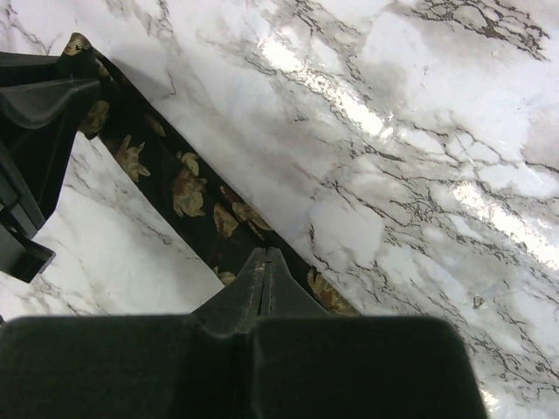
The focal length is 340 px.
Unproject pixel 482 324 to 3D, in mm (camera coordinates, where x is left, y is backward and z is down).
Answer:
(-102, -172, 57)

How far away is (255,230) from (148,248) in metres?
0.084

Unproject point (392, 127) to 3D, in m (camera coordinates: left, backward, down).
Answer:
(-0.057, -0.175, -0.043)

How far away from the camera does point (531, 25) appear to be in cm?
15.2

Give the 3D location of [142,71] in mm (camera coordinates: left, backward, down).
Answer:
(89, -218, -90)

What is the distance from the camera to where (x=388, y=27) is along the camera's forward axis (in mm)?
170

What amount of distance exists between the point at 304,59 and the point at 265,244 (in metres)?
0.105

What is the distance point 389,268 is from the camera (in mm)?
183

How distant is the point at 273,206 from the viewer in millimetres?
200

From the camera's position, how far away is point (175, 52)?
8.23 inches

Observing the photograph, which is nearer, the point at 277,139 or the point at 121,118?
the point at 277,139

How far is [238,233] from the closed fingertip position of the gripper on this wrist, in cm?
5.6

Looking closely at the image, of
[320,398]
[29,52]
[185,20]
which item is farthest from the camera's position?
[29,52]

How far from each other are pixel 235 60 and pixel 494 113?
0.139m

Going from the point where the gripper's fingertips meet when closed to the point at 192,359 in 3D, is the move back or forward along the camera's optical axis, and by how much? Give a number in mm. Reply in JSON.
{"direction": "back", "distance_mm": 109}

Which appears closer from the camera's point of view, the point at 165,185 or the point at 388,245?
the point at 388,245

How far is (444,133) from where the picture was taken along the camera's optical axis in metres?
0.168

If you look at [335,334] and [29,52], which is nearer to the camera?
[335,334]

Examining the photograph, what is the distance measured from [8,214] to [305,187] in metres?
0.133

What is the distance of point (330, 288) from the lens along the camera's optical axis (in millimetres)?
194

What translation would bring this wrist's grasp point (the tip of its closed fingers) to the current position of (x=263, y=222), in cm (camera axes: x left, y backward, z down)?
(0.5, -5.3, -1.3)

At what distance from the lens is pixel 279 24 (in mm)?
187

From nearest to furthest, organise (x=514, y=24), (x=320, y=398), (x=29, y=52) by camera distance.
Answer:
(x=320, y=398) → (x=514, y=24) → (x=29, y=52)

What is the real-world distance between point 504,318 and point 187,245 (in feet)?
0.599

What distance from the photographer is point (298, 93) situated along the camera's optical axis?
0.188m

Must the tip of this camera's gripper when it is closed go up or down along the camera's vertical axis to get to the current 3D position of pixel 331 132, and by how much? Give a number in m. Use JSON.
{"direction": "up", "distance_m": 0.062}

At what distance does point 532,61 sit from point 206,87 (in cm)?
16.7
